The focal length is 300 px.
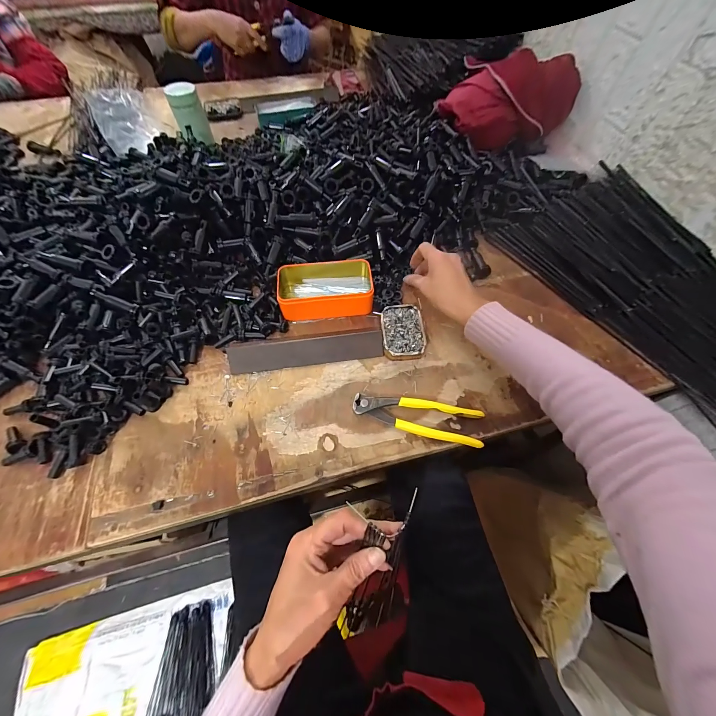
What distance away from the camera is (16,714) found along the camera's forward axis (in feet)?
2.422

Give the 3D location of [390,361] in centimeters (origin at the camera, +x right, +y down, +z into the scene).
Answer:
(4.7, 0.6, 44.0)

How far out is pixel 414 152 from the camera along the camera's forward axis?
55.5 cm

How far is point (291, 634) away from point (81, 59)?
2.364 meters

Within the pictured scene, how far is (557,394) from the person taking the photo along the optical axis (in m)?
0.324

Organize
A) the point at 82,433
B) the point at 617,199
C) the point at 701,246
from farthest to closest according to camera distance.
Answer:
the point at 617,199
the point at 701,246
the point at 82,433

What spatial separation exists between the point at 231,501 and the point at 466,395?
12.73 inches

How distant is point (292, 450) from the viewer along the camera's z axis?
1.241ft

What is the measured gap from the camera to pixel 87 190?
55.1 centimetres

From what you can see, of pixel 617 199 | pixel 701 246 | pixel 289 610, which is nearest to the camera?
pixel 289 610

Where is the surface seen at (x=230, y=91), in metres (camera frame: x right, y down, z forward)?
(-0.352, -0.734, 0.830)

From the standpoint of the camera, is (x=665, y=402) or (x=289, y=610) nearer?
(x=289, y=610)

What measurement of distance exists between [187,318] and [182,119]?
0.503 metres

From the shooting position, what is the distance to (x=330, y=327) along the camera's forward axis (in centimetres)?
46.9

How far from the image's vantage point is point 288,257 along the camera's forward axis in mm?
515

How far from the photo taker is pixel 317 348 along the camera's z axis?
17.55 inches

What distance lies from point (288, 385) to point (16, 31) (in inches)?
57.29

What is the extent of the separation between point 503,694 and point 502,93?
90.5cm

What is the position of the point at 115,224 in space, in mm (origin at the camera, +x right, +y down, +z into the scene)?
(-382, -210, 475)

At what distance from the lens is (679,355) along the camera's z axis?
1.363ft

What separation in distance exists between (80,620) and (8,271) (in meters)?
1.000

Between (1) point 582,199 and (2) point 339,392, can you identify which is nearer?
(2) point 339,392

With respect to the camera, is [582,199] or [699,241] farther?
[582,199]
